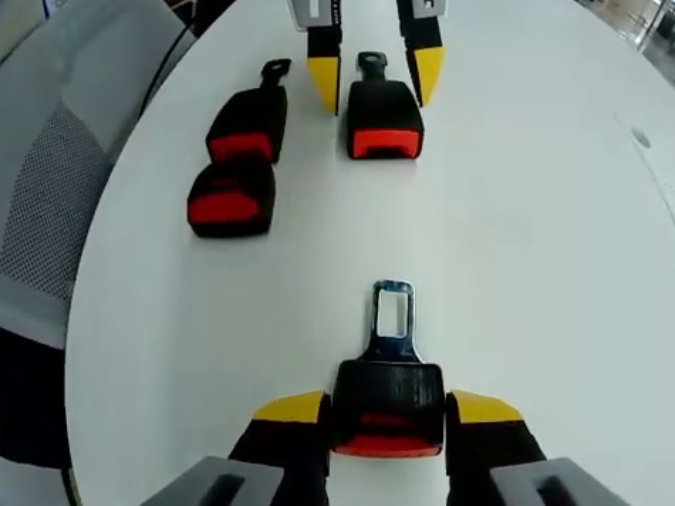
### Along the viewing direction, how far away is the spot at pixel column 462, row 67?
The camera sees the spot at pixel column 462, row 67 at a depth of 27.3 centimetres.

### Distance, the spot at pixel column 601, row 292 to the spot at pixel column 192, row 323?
The spot at pixel column 601, row 292 and the spot at pixel column 192, row 323 are 27.5 centimetres apart.

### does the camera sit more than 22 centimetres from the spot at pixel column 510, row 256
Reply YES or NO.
NO

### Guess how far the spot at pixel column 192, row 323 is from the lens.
From where the picture was taken, the spot at pixel column 192, row 323 is about 15.9 centimetres away.

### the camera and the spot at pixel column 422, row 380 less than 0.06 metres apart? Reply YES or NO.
NO

